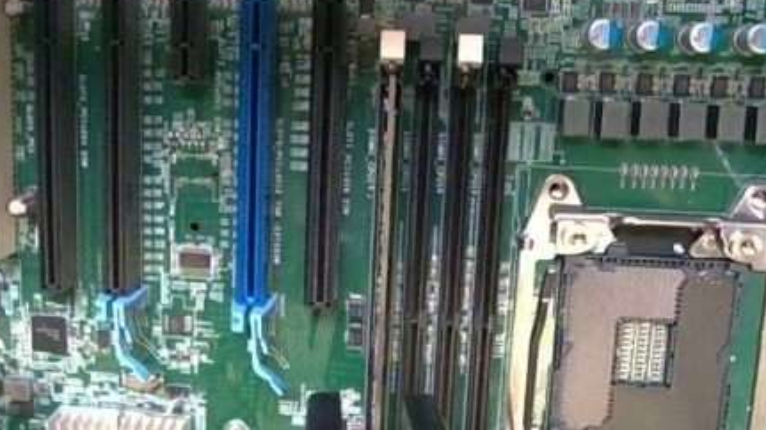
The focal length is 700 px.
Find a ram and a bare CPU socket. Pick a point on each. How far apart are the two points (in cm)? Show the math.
Ram: pixel (381, 254), depth ≈ 20.8 cm
Bare CPU socket: pixel (647, 342), depth ≈ 20.5 cm
Gap in the image plane ≈ 8.3 cm
Depth gap = 20.8 - 20.5 = 0.3 cm
Total distance = sqrt(gap in the image plane^2 + depth gap^2) = sqrt(8.3^2 + 0.3^2) = 8.3 cm
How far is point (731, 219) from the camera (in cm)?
19.9
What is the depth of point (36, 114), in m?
0.21
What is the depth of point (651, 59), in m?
0.20
